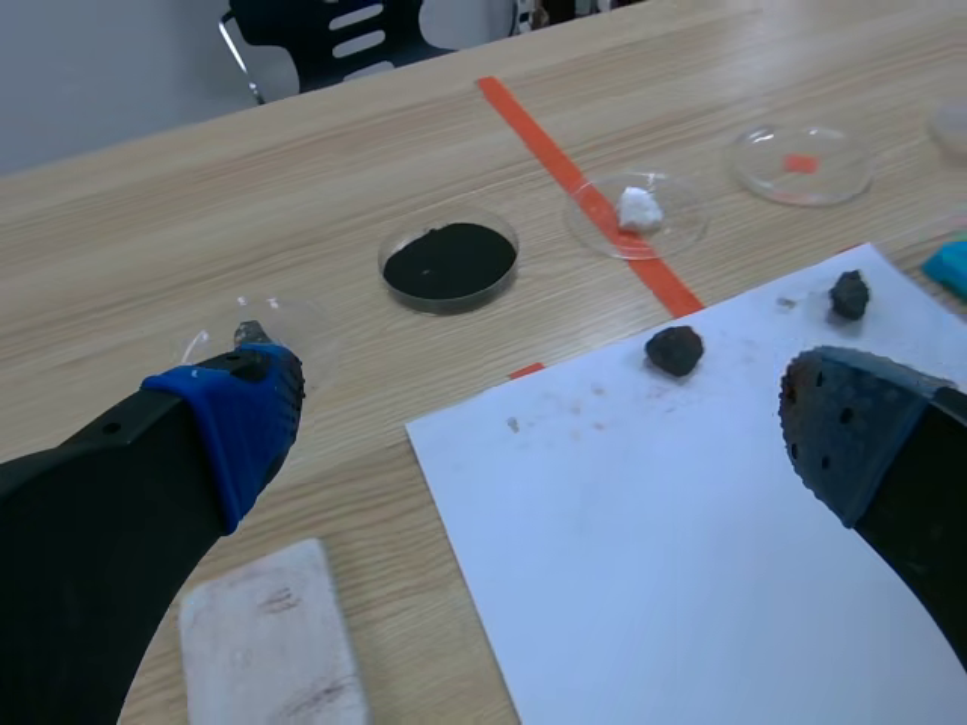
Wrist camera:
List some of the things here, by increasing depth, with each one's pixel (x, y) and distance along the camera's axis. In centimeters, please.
- white paper sheet: [632, 544]; 26.0 cm
- dark rock: [676, 351]; 30.6 cm
- dark rock: [849, 296]; 31.7 cm
- dark rock: [251, 331]; 32.9 cm
- petri dish: [304, 328]; 35.8 cm
- orange tape strip: [658, 277]; 36.0 cm
- black powder: [452, 262]; 37.9 cm
- white rock: [638, 210]; 38.0 cm
- petri dish: [444, 260]; 38.1 cm
- petri dish: [685, 222]; 38.9 cm
- petri dish: [809, 166]; 41.4 cm

